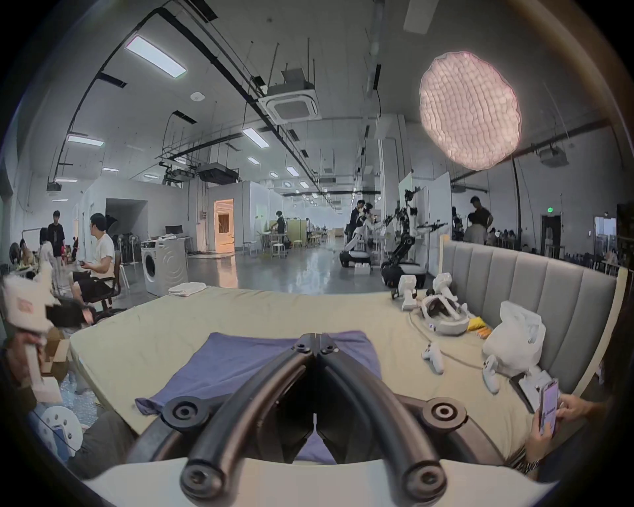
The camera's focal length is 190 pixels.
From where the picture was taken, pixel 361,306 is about 100.1 cm away.
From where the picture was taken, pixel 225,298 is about 110.7 cm away.
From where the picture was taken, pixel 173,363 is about 44.4 cm away.
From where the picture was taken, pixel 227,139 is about 440.8 cm away.
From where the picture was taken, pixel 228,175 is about 644.4 cm away.
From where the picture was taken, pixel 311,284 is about 311.6 cm away.
